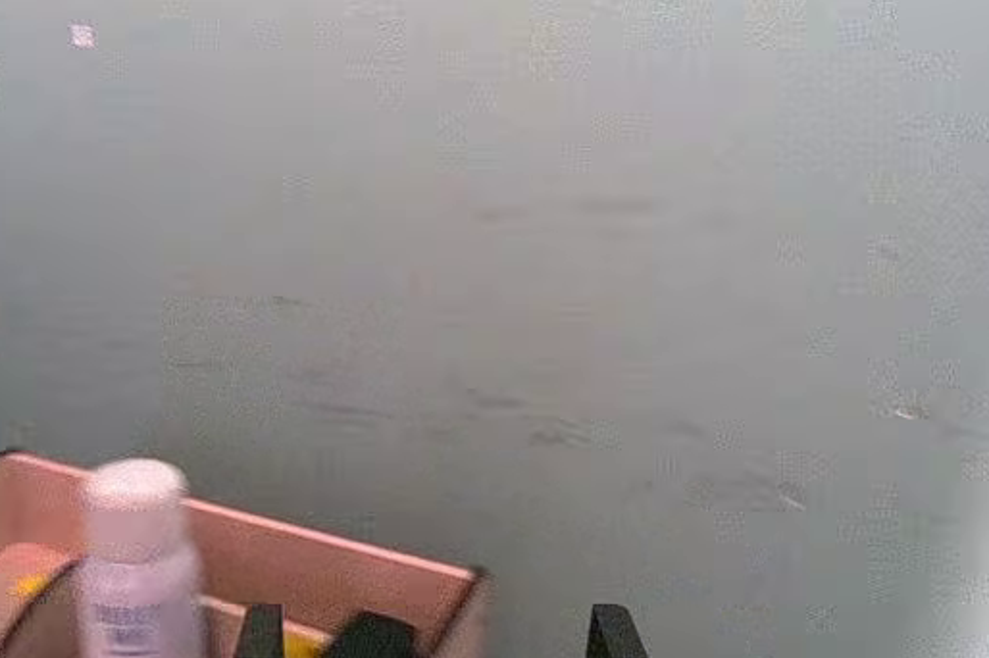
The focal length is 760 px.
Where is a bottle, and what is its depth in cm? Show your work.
Pixel: (143, 637)
Opposite edges: (77, 601), (194, 595)
Apparent size = √((194 − 77)² + (601 − 595)²) = 117 px
Physical size ≈ 4.2 cm
Distance from the camera = focal length × physical size ÷ apparent size = 760 × 4.2 ÷ 117 = 27.3 cm
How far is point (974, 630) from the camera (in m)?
0.351
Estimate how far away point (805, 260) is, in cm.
33.4
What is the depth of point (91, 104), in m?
0.443
